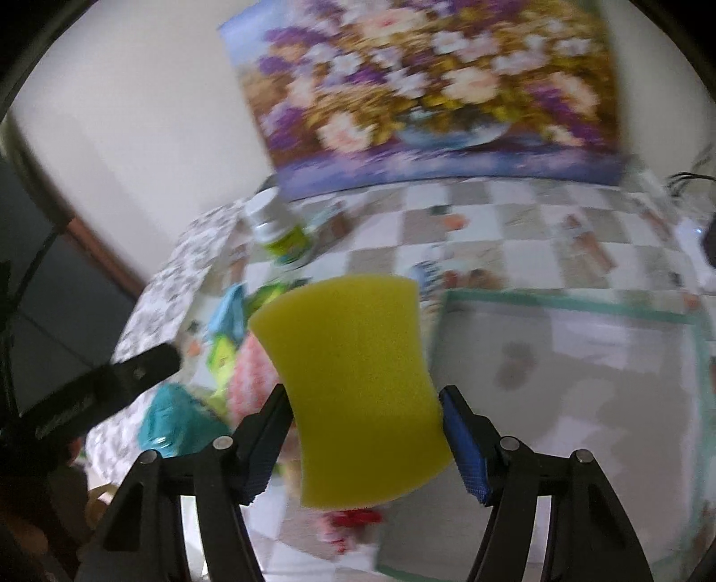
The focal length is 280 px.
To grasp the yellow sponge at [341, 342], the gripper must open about 2.2 inches.
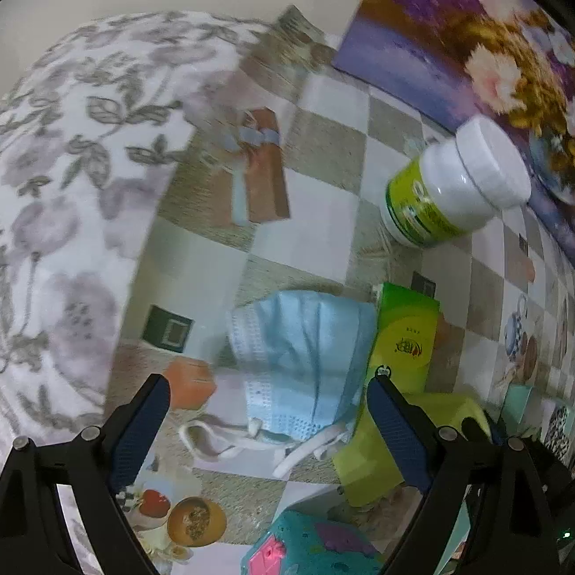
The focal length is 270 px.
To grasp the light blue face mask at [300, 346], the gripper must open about 2.9 inches.
